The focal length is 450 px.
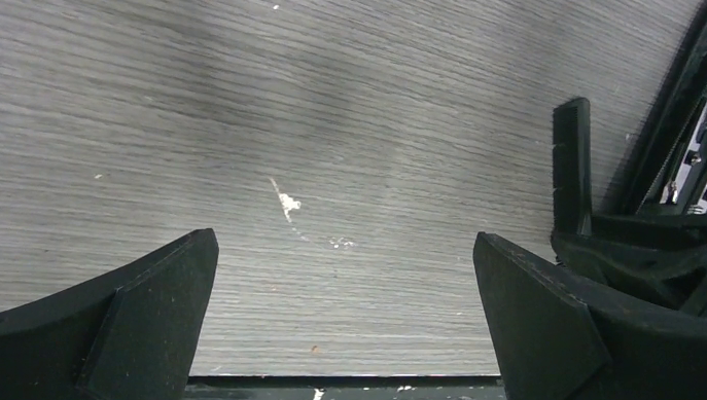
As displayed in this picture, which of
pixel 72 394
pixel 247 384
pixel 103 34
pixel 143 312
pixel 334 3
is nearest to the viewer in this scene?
pixel 72 394

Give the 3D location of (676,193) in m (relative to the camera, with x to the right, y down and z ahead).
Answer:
(0.199, -0.004, 0.272)

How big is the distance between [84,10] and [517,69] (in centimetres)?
18.4

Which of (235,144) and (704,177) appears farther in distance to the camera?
(704,177)

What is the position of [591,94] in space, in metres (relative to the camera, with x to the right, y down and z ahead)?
(0.127, -0.057, 0.234)

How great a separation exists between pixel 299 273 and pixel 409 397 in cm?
12.3

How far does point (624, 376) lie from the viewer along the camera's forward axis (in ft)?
0.229

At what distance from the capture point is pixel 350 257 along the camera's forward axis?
0.225m

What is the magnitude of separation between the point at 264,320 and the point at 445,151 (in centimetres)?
12.3

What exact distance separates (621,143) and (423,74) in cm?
13.7

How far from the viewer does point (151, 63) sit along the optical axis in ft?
0.534

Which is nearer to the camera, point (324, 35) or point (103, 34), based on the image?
point (103, 34)

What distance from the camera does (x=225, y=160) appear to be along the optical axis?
0.186m

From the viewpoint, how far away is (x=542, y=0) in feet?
0.668

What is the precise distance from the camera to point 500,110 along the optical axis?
0.220m

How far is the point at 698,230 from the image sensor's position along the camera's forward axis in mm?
197

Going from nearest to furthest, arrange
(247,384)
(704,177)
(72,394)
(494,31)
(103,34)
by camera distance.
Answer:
(72,394), (103,34), (494,31), (247,384), (704,177)

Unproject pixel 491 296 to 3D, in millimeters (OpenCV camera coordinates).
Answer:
(41, 29, 133)

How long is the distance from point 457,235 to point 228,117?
0.135 m

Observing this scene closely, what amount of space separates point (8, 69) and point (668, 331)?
0.195m

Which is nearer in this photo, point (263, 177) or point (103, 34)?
point (103, 34)

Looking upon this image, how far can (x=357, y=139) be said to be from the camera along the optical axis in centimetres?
20.1

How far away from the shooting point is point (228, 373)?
0.754 ft
